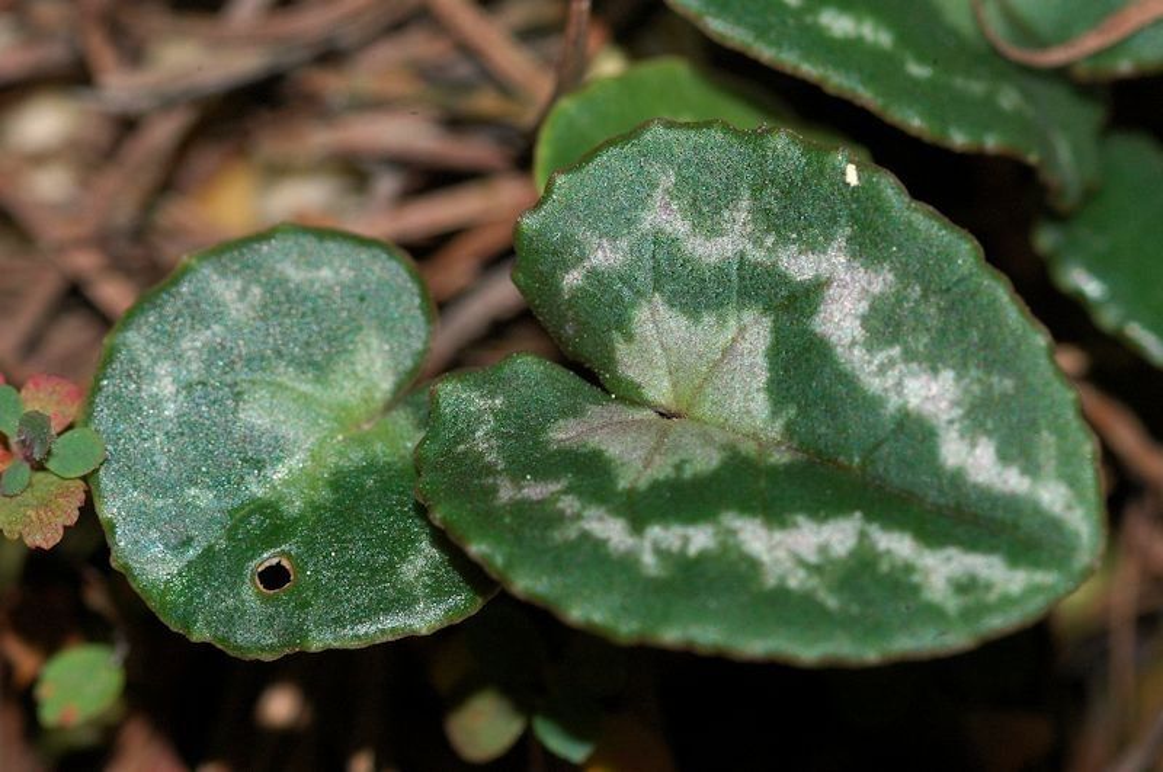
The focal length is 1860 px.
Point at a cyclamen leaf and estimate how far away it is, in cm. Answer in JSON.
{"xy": [766, 415], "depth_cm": 12.0}
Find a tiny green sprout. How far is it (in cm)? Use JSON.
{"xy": [79, 685], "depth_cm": 13.9}
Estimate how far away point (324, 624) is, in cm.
11.9
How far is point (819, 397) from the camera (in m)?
0.119
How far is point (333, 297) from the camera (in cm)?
13.3
